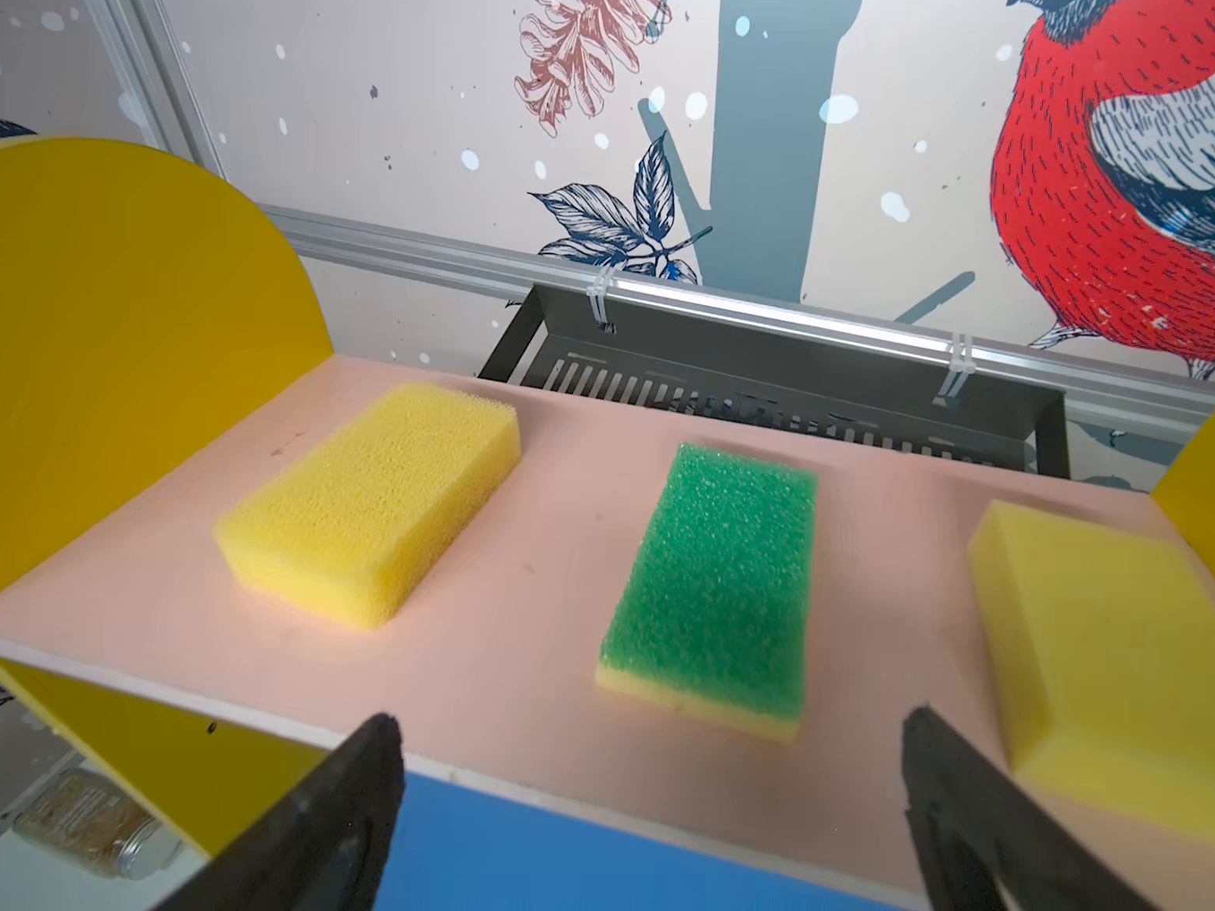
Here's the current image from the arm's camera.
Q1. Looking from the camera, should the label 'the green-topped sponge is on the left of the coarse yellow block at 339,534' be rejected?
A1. yes

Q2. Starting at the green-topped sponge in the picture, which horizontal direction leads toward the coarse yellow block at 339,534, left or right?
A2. left

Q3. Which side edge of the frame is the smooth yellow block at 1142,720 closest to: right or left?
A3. right

